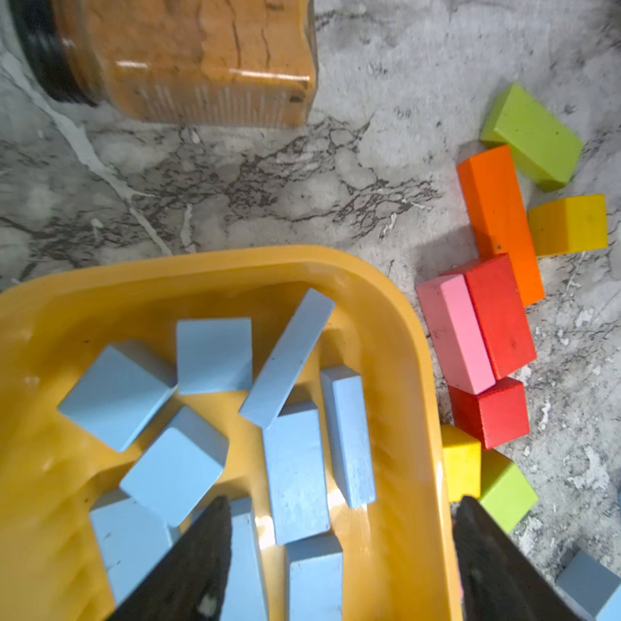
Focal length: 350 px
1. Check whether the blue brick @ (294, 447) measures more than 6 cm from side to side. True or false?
False.
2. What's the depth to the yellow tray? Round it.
Approx. 12 cm.
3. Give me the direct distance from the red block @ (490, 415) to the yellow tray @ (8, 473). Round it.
Approx. 21 cm.
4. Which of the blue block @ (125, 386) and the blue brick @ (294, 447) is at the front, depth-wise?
The blue block.
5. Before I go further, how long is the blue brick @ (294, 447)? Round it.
Approx. 6 cm.
